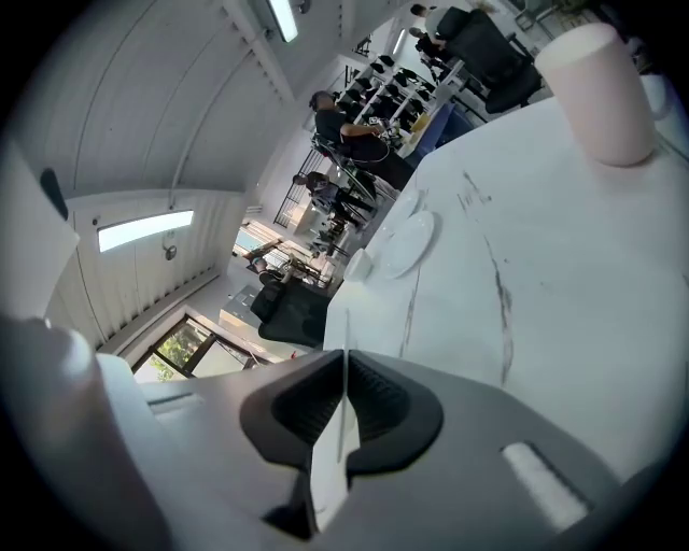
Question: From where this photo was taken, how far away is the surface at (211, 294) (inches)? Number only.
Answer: 105

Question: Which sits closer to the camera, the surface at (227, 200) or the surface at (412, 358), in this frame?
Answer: surface at (412, 358)

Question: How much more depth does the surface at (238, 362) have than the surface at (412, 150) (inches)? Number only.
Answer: 49

